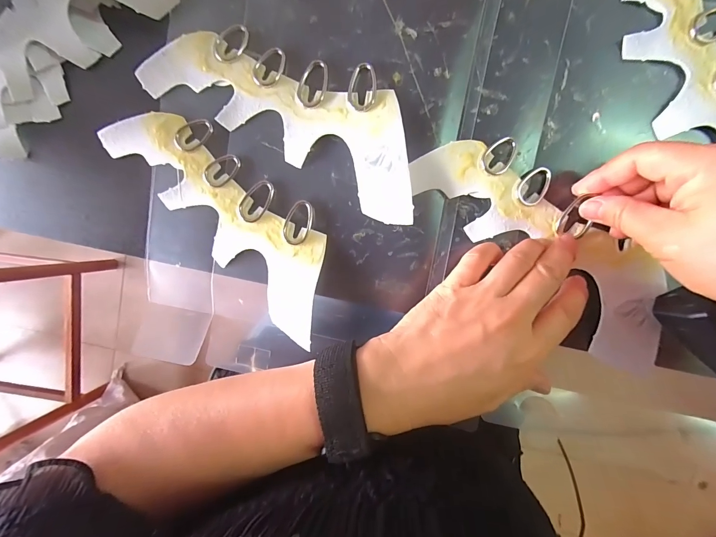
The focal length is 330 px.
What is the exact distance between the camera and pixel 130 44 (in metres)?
0.25

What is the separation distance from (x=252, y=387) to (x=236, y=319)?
0.311ft

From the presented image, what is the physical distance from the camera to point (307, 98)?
0.24 metres

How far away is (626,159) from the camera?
191mm

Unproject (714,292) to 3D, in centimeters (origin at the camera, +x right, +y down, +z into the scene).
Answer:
(17.6, 1.2, 16.4)

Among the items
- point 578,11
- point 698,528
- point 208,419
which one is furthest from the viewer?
point 698,528

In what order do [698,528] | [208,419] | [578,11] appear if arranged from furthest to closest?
[698,528] > [578,11] > [208,419]

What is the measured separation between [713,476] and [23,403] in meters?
2.28

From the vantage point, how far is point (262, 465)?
0.568 feet

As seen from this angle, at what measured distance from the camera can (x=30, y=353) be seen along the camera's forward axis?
112.4 cm

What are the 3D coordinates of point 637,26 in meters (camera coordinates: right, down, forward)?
(0.181, -0.157, 0.216)

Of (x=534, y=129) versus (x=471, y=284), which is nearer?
(x=471, y=284)

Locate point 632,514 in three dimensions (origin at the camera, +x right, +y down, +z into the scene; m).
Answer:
(0.825, 0.743, 0.998)

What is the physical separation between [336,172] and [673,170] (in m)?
0.19

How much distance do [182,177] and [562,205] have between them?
275 mm

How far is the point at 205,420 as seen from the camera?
0.600 feet

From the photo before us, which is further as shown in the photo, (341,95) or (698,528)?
(698,528)

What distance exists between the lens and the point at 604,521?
39.83 inches

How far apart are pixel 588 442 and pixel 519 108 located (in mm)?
1212

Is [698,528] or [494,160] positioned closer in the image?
[494,160]

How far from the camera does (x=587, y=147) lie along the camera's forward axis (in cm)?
22.4

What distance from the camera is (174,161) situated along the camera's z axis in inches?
9.80

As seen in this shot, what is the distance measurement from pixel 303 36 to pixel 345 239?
0.15m
